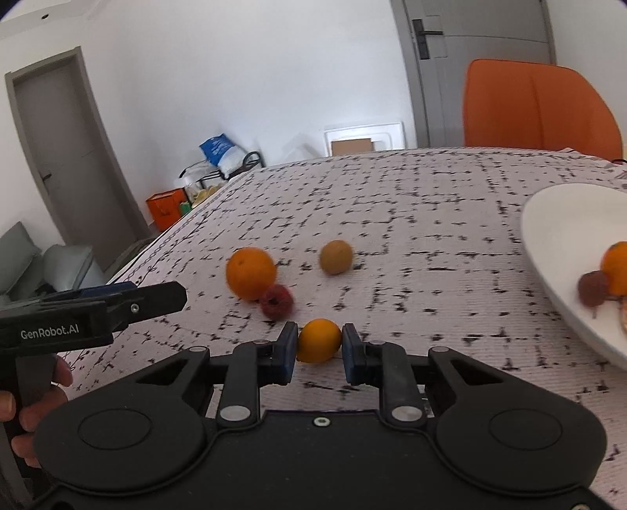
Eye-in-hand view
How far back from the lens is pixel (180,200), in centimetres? 212.3 cm.
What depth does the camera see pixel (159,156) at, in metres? 2.089 m.
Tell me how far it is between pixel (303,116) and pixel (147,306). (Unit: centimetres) 173.6 cm.
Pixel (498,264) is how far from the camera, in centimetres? 19.1 cm.
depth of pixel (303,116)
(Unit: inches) 64.1 in.
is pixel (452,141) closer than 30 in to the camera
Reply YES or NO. NO.
